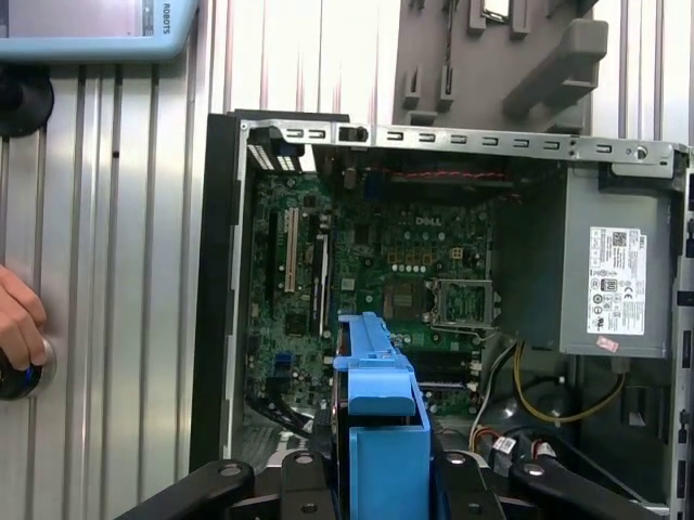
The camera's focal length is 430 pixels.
<question>Work out how far the surface at [195, 289] is from the camera's viewpoint. (in meters)</question>
<answer>0.466</answer>
<question>what depth is the surface at [498, 60] at
(in meters)</question>
<answer>0.465</answer>
<question>From this vantage point, how far off is the surface at [680, 303], in meters?</question>
<answer>0.302</answer>
<question>Give me the range from the camera to the surface at [131, 376]. (in meters)</question>
<answer>0.463</answer>
<question>Distance of the surface at [476, 483] from the lens, in meters?</question>
<answer>0.101</answer>
